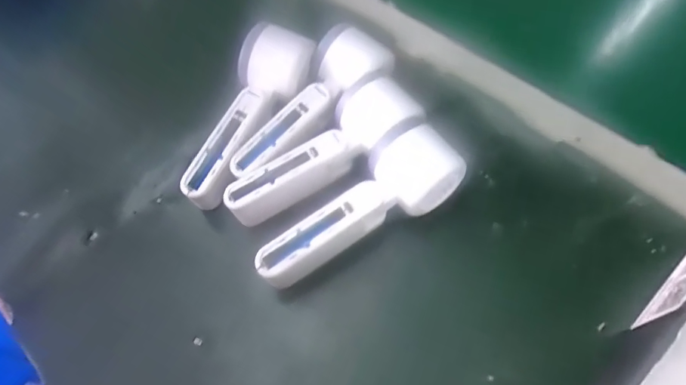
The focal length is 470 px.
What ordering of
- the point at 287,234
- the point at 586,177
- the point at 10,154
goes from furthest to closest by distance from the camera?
1. the point at 10,154
2. the point at 586,177
3. the point at 287,234

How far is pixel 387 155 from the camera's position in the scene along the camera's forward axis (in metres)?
0.34

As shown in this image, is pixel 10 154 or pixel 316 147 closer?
pixel 316 147

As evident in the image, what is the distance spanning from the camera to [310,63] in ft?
1.26

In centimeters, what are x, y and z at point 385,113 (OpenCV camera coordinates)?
(3.3, -6.1, 35.7)

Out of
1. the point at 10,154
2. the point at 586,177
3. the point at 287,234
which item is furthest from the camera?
the point at 10,154

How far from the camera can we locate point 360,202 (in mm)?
333

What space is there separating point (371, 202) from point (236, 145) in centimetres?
11.4

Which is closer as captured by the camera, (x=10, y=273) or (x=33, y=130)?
(x=10, y=273)

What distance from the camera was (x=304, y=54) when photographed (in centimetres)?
37.9

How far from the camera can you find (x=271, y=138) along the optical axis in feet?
1.21

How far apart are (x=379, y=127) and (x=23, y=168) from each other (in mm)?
468

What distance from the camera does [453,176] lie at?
0.35 m

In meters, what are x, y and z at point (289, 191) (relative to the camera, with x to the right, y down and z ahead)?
(-0.041, -0.001, 0.363)

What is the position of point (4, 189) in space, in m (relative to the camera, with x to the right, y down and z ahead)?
(-0.397, -0.004, 0.546)

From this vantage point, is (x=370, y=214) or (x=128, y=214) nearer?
(x=370, y=214)

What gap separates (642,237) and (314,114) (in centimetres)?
26.4

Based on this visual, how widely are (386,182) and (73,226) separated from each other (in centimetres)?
26.2

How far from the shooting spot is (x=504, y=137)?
0.39 m

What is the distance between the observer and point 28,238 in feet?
1.20

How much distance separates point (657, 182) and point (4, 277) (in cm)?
51.1

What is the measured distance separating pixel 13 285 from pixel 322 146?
0.25 meters

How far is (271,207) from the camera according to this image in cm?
36.7
